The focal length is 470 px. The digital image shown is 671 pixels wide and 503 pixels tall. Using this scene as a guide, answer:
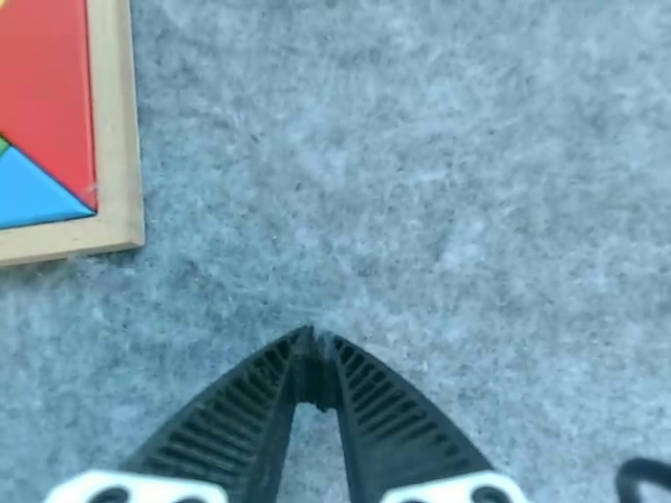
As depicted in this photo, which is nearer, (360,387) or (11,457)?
(360,387)

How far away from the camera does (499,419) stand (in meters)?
0.128

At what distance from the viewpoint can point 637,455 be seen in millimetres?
124

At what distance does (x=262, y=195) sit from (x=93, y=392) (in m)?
0.075

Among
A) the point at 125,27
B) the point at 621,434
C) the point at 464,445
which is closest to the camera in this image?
the point at 464,445

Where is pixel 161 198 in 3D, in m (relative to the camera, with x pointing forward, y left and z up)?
(0.144, 0.056, 0.016)

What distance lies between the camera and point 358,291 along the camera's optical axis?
0.135 m

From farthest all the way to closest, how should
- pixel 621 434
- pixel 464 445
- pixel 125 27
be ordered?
pixel 125 27, pixel 621 434, pixel 464 445

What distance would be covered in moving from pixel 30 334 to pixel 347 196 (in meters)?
0.103

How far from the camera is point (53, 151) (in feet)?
0.454

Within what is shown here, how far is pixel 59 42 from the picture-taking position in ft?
0.470

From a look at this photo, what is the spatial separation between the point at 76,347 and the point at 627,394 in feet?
0.508

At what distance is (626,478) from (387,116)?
0.386 ft

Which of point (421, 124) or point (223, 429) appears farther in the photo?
point (421, 124)

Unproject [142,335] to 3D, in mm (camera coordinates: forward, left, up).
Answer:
(138, 60, -24)

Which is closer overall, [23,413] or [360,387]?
[360,387]

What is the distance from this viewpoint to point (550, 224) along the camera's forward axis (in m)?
0.133

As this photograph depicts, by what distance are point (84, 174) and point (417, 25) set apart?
108 mm

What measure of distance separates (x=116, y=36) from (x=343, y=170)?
80 millimetres

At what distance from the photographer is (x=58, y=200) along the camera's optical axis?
13.6 centimetres

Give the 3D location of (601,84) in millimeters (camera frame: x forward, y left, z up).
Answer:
(138, -73, 49)

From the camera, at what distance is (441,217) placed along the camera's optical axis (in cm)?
13.6

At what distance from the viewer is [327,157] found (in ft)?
0.463
